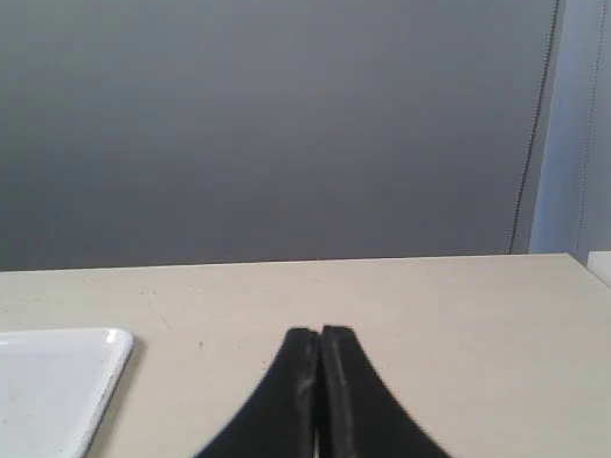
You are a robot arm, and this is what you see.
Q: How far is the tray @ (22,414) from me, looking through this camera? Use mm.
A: 454 mm
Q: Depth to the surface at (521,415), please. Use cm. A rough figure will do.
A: 44 cm
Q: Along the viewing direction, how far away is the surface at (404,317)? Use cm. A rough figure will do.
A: 58 cm
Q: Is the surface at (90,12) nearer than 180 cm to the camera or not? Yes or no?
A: yes
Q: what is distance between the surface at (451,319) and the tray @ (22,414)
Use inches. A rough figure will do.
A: 15 in
